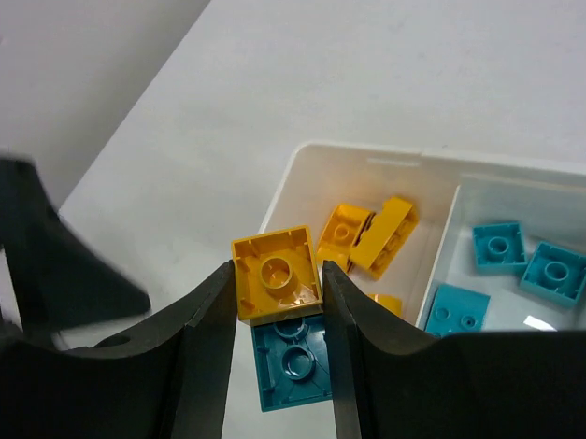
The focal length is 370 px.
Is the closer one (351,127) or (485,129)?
(485,129)

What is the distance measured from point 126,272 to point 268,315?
371 millimetres

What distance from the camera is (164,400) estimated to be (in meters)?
0.063

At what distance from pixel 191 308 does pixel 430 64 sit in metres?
0.376

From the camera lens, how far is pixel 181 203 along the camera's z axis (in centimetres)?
45.7

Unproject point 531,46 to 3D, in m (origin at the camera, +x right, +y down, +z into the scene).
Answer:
(0.220, -0.160, 0.337)

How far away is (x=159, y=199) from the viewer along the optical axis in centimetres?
47.9

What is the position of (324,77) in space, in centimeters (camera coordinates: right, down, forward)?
(3.8, -16.7, 43.6)

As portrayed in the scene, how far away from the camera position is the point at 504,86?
0.333m

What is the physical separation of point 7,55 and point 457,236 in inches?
24.81

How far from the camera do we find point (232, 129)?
1.547 ft

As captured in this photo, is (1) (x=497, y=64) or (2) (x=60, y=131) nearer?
(1) (x=497, y=64)

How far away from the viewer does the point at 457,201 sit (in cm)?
24.7

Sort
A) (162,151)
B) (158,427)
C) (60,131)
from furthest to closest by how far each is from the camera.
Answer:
1. (60,131)
2. (162,151)
3. (158,427)

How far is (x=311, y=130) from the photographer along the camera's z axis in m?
0.413

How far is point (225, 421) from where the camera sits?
1.050 ft

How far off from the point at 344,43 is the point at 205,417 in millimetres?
450

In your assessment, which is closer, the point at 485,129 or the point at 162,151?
the point at 485,129

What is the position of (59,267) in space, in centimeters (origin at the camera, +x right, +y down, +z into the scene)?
(-11.4, 2.3, 17.8)

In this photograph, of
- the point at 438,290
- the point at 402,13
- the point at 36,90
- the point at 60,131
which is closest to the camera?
the point at 438,290

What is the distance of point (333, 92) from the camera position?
16.61 inches

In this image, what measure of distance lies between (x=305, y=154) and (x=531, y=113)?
0.655 feet
